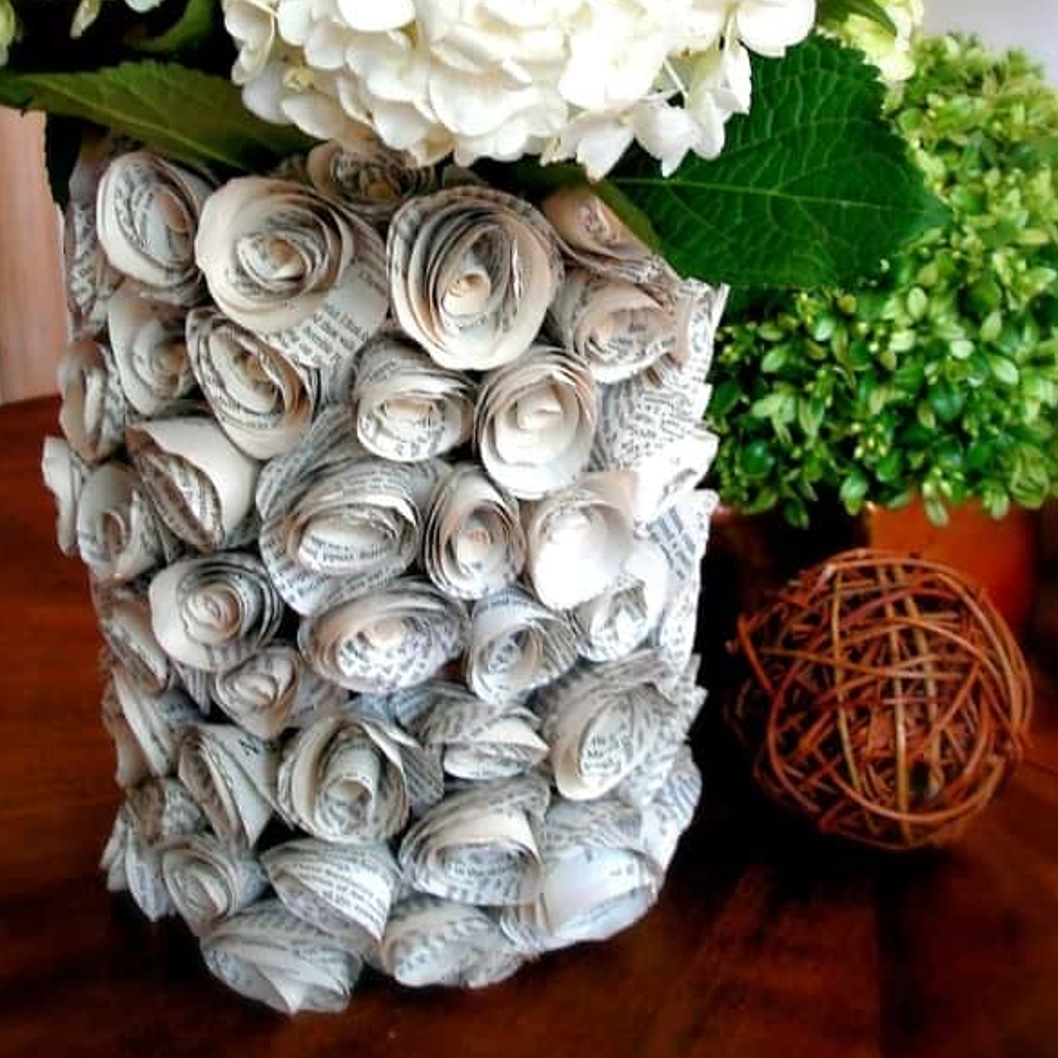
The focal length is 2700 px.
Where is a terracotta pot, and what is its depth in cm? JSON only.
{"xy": [969, 548], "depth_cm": 98.2}
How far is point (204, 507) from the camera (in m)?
0.751
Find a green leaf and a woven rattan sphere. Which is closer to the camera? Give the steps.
Green leaf: at (792, 182), depth ≈ 71.6 cm
Woven rattan sphere: at (881, 701), depth ≈ 84.4 cm
Depths: 71.6 < 84.4
Answer: green leaf
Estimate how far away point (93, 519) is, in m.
0.804
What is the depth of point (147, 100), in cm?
70.4
